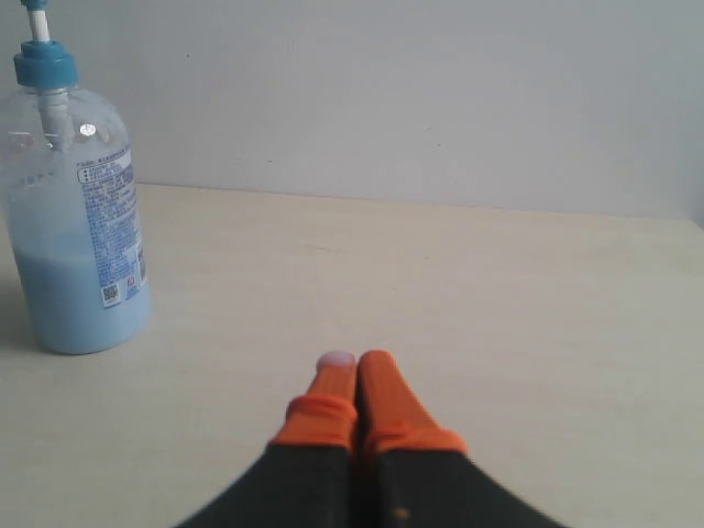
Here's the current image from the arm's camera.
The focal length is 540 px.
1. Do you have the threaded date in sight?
no
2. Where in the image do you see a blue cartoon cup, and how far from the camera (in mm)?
I don't see any blue cartoon cup in this image.
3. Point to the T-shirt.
The camera can't see the T-shirt from here.
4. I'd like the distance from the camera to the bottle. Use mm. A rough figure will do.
Approximately 346 millimetres.
